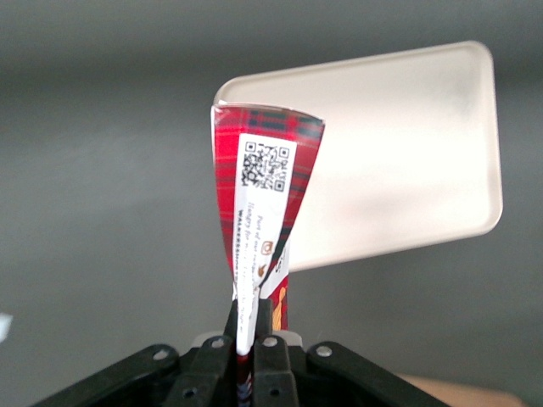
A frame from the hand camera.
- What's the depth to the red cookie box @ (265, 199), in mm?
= 118
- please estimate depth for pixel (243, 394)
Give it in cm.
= 11.9
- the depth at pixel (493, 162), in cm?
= 47.1
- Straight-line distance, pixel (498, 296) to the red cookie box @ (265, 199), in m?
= 0.539
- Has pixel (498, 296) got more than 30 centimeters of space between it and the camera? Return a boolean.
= True
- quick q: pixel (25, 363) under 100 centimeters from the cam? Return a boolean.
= True
